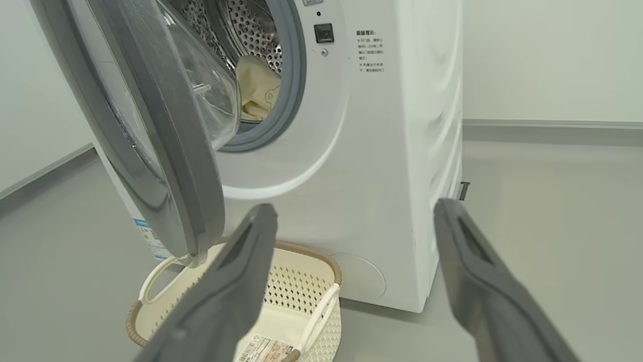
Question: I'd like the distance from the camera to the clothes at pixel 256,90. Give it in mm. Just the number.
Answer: 693

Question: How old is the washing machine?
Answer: I can't tell its age from the photo.

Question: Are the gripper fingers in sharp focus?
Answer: No, they look blurry

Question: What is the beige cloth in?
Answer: The washing machine drum

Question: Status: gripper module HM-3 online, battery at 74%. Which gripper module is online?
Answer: The online gripper module is HM-3.

